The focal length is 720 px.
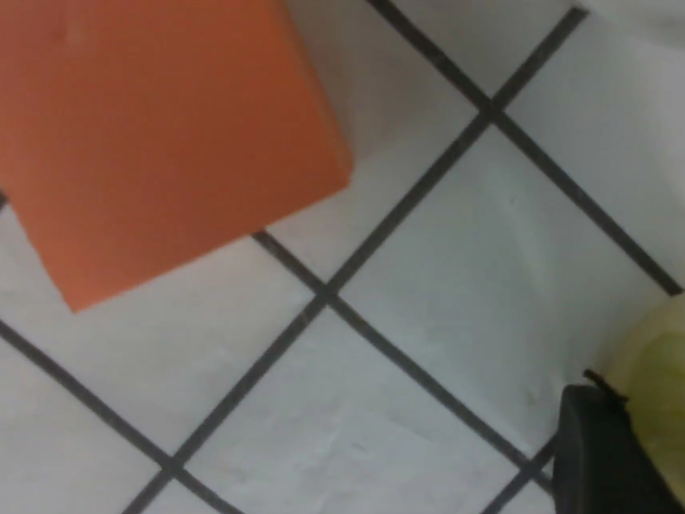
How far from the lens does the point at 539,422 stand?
0.435 ft

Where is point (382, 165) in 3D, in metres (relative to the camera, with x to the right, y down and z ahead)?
(0.007, -0.016, 0.123)

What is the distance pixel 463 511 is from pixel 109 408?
67 mm

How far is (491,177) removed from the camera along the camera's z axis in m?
0.123

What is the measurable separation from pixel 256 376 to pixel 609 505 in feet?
0.217

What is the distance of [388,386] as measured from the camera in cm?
13.0

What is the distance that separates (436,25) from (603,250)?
0.162 ft

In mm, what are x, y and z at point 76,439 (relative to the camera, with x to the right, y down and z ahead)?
(-47, 32, 130)

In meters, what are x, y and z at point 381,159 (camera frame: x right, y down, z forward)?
(0.007, -0.017, 0.122)

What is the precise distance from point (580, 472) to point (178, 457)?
73 mm

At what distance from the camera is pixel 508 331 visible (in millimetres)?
129

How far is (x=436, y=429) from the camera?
5.19 inches

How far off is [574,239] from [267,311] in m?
0.056

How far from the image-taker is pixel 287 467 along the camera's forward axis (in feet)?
0.434

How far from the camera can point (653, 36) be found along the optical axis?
11.9cm

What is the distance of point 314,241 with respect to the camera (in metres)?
0.125

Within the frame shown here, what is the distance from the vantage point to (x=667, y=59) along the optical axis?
12.0cm
